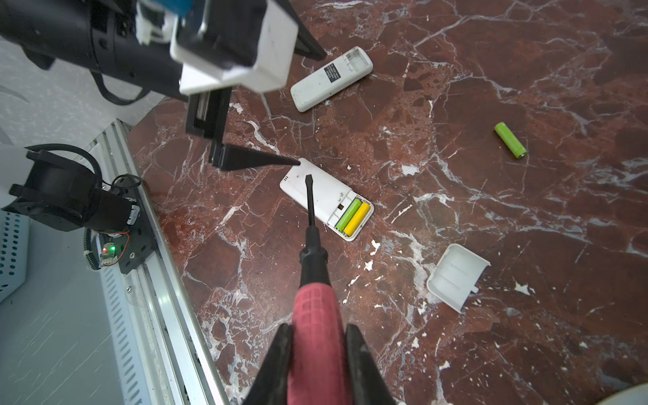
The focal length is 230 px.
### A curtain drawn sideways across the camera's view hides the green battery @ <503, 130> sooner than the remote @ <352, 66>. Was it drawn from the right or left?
Right

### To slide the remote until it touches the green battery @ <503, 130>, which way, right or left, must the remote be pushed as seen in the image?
Right

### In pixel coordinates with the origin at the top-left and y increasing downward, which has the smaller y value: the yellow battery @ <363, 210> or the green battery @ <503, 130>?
The green battery

